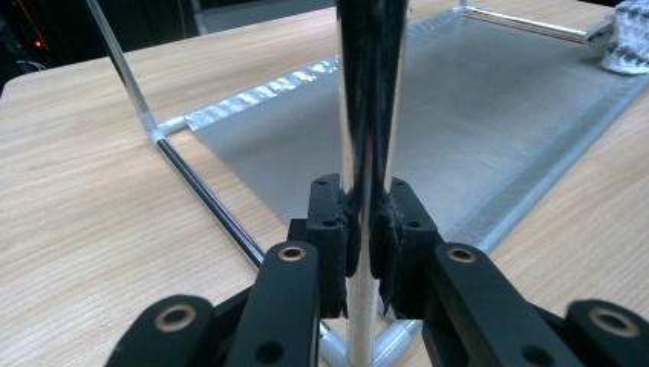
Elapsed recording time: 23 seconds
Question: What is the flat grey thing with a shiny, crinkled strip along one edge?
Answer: It's a sheet of grey material, apparently fabric or plastic, attached to a frame of poles.

Question: distance from camera to the cloth seen at (623, 42)? (in cm) Round it. Answer in a sentence.
Answer: In this image, the depth of the cloth seen at (623, 42) is roughly 35 cm.

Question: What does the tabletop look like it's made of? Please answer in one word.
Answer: Wood

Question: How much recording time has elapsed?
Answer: 23 seconds

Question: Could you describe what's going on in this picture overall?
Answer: A black gripper is holding a shiny upright pole above a light table with a wood-grain surface. Other shiny poles are joined into a frame, with a grey sheet stretched between some of them. The background beyond the table is dark, and something patterned in white and grey is at the right edge.

